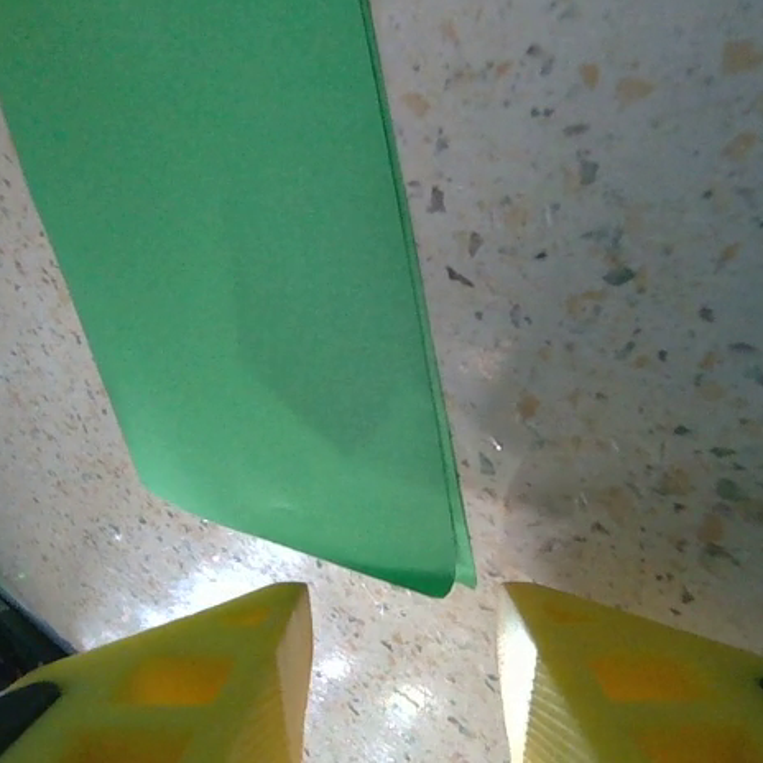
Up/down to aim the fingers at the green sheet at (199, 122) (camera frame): up
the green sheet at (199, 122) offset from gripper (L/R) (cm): left 3.2
